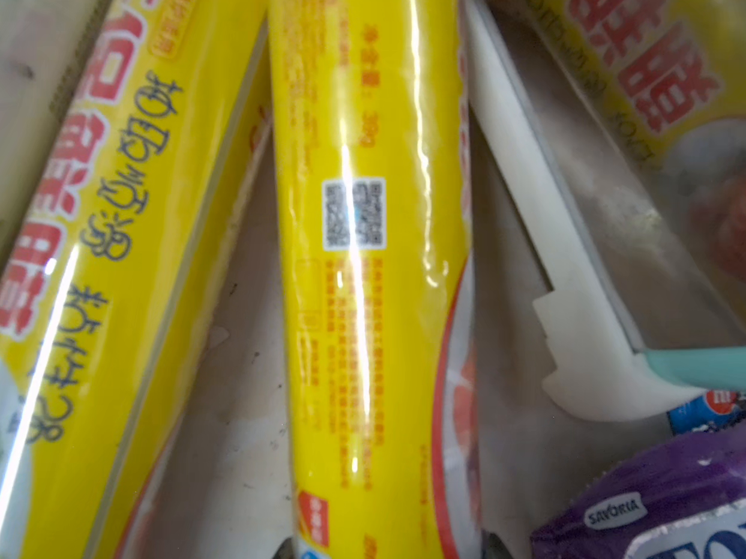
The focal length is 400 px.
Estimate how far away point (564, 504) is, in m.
0.14
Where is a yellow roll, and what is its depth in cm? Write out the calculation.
Position in the image: (366, 263)
Edge pixels: (286, 347), (471, 338)
Size in the image = √((471 − 286)² + (347 − 338)²) = 185 px
Real size ≈ 3.5 cm
Depth = focal length × real size ÷ size in the image = 400 × 3.5 ÷ 185 = 7.6 cm
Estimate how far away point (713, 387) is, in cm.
9.8
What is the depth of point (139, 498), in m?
0.08
